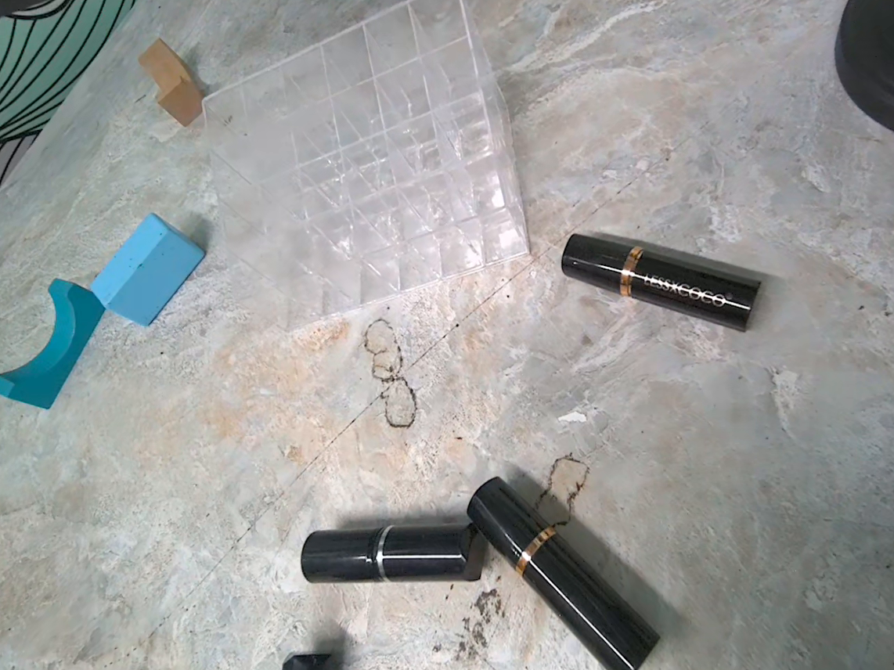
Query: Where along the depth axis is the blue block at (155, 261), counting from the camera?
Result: 0.294m
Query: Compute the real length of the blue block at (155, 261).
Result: 0.057m
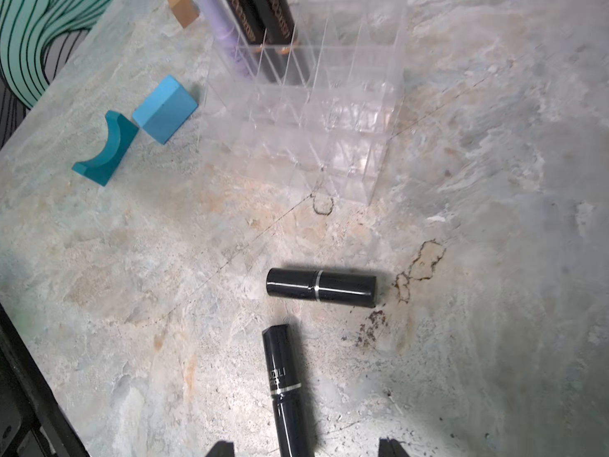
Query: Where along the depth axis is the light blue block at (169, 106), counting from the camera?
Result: 0.251m
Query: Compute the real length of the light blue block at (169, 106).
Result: 0.051m
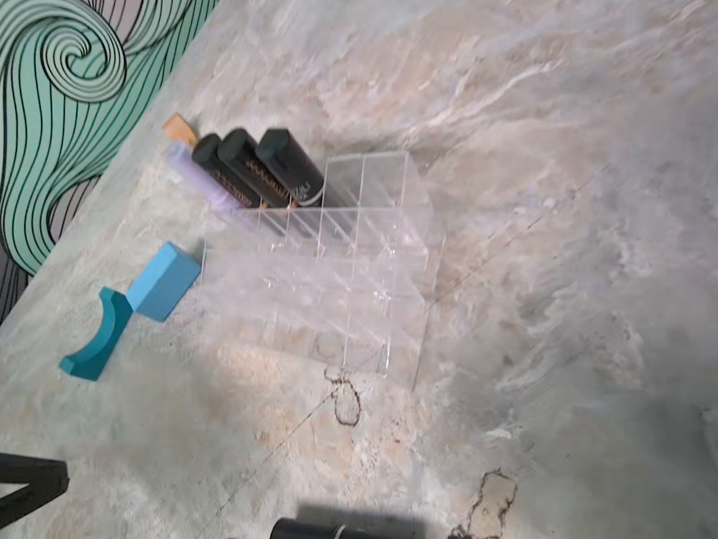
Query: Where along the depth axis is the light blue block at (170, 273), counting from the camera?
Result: 0.307m
